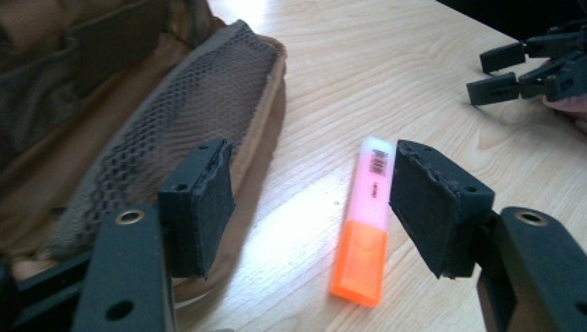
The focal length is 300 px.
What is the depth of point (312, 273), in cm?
16.5
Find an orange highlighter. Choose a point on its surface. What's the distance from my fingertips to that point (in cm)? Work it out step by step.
Where the fingertips would meet: pixel (306, 153), depth: about 10.8 cm
Orange highlighter: pixel (357, 275), depth: about 15.3 cm
Forward = object depth - fingertip depth = 15.3 - 10.8 = 4.5 cm
Right of the fingertips: about 2.8 cm
Down from the fingertips: about 6.1 cm
Distance = sqrt(forward^2 + right^2 + down^2) = sqrt(4.5^2 + 2.8^2 + 6.1^2) = 8.1 cm
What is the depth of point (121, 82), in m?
0.217
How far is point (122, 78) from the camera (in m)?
0.219
